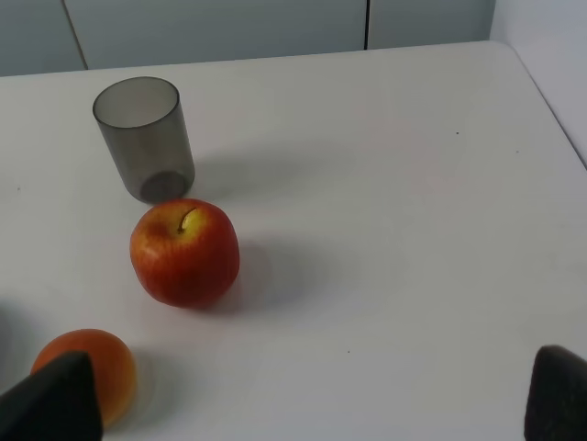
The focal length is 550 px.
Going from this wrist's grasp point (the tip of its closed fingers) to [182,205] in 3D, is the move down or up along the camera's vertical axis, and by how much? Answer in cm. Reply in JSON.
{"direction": "up", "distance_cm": 4.5}

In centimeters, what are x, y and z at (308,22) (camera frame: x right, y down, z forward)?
(2.3, -27.1, 74.7)

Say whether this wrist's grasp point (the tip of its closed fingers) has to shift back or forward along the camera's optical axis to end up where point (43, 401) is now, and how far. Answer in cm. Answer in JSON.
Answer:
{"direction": "back", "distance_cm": 2.3}

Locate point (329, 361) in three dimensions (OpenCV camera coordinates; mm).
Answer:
(27, 98, 395)

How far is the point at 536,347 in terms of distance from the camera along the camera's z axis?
0.396 meters

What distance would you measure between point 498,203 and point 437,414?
0.204 metres

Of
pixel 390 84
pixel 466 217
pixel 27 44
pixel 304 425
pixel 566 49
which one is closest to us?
pixel 304 425

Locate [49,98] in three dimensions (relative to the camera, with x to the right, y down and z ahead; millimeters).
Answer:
(-265, -137, 612)

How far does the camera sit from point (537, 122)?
0.552m

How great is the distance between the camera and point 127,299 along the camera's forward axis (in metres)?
0.438

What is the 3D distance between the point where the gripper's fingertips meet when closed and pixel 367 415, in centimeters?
27.1

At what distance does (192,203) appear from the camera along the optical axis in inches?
16.21

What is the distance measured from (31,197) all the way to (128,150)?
0.134 m

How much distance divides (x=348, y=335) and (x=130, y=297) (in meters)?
0.173

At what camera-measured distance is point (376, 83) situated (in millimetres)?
606

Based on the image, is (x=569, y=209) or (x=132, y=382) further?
(x=569, y=209)

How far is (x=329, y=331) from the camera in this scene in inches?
16.18

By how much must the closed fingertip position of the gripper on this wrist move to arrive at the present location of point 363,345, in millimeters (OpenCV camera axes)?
(48, 58, 282)

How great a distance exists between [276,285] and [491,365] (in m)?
0.167

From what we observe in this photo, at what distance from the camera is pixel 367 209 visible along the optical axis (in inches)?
19.18

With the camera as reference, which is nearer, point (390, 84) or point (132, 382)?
point (132, 382)

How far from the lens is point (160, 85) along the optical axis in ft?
1.537

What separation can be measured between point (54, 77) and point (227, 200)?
11.43 inches

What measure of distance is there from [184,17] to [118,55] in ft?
0.379

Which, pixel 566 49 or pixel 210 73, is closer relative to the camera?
pixel 566 49

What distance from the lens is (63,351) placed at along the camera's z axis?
35.3 centimetres

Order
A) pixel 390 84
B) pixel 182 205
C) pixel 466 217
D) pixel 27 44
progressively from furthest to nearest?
pixel 27 44 > pixel 390 84 > pixel 466 217 > pixel 182 205
